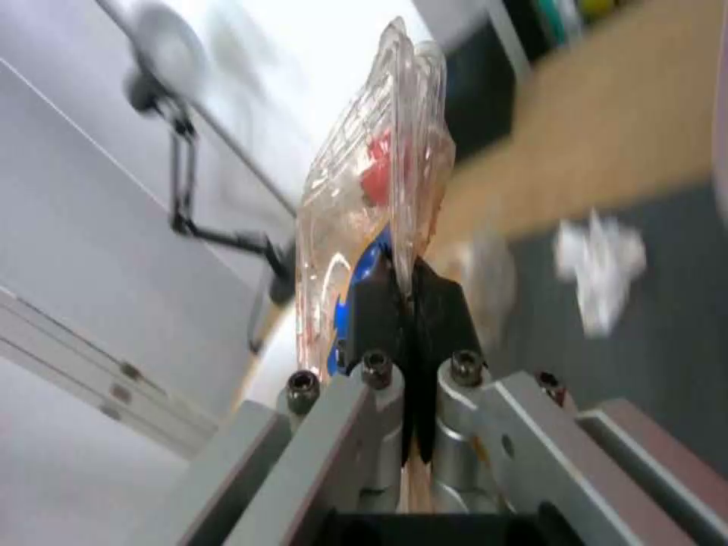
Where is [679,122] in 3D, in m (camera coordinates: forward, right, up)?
(0.347, 0.300, 0.106)

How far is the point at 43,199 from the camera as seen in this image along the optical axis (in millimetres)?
916

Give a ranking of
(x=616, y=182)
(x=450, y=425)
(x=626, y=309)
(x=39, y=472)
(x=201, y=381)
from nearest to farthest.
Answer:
(x=450, y=425)
(x=626, y=309)
(x=616, y=182)
(x=39, y=472)
(x=201, y=381)

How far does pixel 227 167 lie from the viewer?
3.143 feet

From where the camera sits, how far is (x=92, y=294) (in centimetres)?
93.6

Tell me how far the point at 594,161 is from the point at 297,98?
58.9 centimetres

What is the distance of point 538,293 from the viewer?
0.370m

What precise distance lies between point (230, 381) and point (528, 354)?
100.7 cm

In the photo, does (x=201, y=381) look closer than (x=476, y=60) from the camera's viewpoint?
No

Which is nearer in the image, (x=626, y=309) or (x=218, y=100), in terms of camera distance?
(x=626, y=309)

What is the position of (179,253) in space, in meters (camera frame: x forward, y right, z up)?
(1.175, -0.594, 0.042)

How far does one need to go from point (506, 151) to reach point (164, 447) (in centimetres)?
93.1

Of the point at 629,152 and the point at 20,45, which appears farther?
the point at 20,45

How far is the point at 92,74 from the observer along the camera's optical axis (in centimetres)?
88.6

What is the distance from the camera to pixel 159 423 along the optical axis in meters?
0.933

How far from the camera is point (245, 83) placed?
0.811m

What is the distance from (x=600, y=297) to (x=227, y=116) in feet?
2.811

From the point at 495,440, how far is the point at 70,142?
1.282 metres

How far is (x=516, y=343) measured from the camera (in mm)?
363

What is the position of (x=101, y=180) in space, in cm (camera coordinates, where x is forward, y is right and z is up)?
(105.1, -75.6, 19.7)

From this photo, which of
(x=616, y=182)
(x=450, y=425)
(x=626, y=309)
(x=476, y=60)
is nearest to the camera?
(x=450, y=425)

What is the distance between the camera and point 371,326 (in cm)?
10.6

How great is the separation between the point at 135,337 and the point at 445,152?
1068mm
